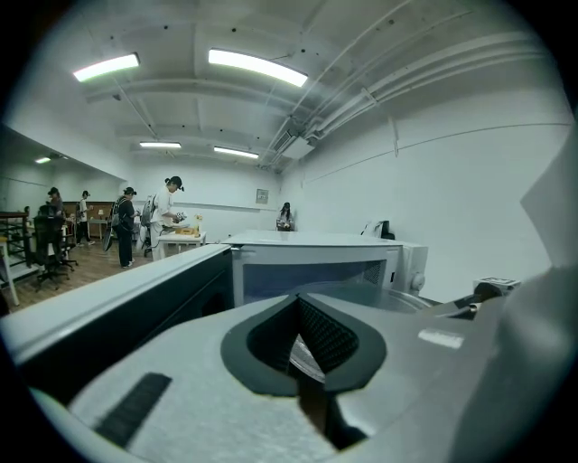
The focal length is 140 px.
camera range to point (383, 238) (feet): 4.9
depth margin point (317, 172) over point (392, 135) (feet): 5.4
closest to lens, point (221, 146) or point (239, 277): point (239, 277)
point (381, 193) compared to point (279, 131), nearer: point (381, 193)
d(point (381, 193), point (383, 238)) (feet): 2.3
